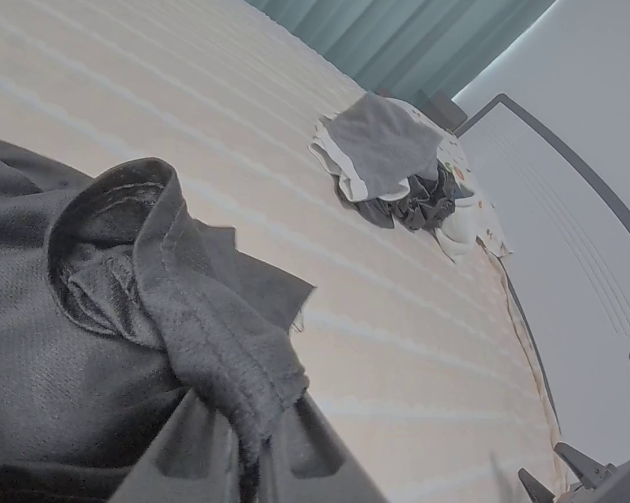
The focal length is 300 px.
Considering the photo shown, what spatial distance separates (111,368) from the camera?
11.1 centimetres

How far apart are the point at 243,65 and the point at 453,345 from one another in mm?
572

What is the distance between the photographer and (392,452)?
0.246 meters

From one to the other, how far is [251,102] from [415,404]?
43.4 centimetres

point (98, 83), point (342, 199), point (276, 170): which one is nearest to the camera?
point (98, 83)

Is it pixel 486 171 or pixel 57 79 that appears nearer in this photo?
pixel 57 79

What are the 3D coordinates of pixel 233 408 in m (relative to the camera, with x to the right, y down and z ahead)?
(-0.019, 0.042, 0.073)

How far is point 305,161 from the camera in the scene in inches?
15.98

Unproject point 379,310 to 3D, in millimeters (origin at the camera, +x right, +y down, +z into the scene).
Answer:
(73, 67, 342)

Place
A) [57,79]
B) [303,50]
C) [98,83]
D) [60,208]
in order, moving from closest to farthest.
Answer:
[60,208] → [57,79] → [98,83] → [303,50]

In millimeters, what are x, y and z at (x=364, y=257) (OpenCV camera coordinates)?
(61, 8, 378)

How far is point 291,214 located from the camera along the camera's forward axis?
31.5cm

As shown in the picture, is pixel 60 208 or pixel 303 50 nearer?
pixel 60 208

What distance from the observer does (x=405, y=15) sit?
1212 mm

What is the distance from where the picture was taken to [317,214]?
35.2cm

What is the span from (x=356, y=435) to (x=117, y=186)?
247mm

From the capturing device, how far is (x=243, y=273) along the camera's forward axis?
20.7cm

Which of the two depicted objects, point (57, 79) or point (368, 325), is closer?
point (57, 79)

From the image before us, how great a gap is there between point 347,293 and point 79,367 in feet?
0.817

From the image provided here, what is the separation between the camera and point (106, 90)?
0.689ft

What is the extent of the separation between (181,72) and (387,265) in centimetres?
37.6

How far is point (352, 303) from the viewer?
311mm

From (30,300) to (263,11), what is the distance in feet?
5.244
